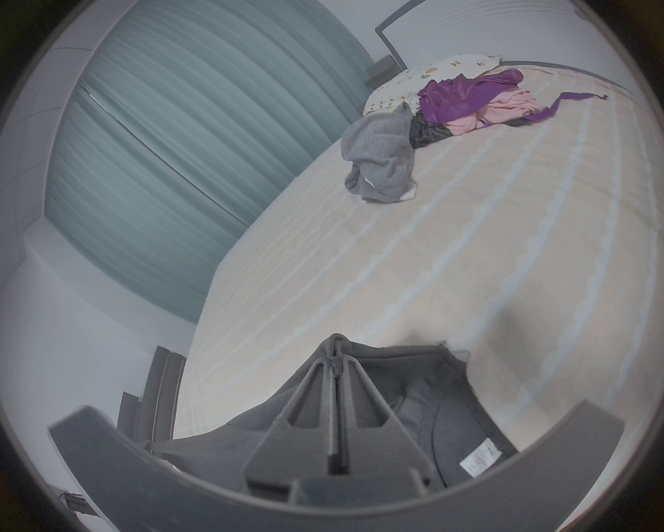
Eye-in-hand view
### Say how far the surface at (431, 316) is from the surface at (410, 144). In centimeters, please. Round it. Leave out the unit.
37

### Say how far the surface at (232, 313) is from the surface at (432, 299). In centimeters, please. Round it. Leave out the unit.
57

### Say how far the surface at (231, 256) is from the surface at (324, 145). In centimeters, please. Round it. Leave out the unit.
109

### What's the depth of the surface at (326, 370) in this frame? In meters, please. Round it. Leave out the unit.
0.07

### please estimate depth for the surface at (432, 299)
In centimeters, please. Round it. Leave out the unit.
18

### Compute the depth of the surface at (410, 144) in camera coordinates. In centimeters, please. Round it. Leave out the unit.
34

